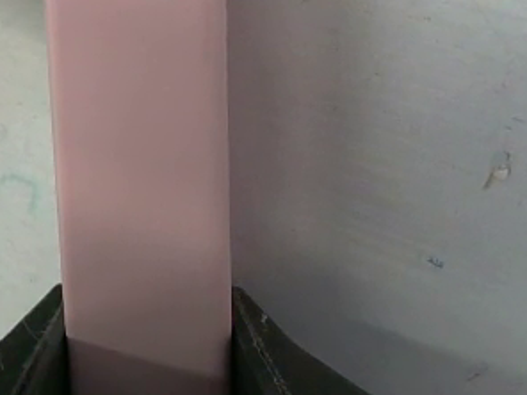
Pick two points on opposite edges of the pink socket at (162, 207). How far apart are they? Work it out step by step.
Real size ~ 2.6 cm
Edge pixels: (59, 209), (228, 206)
Size in the image = sqrt((228 - 59)**2 + (209 - 206)**2) = 169 px
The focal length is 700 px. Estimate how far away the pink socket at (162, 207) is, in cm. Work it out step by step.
Distance = focal length * real size / size in the image = 700 * 2.6 / 169 = 10.8 cm
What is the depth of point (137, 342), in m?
0.112
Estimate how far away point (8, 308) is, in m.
0.183
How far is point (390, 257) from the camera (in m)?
0.133
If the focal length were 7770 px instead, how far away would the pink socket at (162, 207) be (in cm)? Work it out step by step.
Distance = focal length * real size / size in the image = 7770 * 2.6 / 169 = 119.5 cm
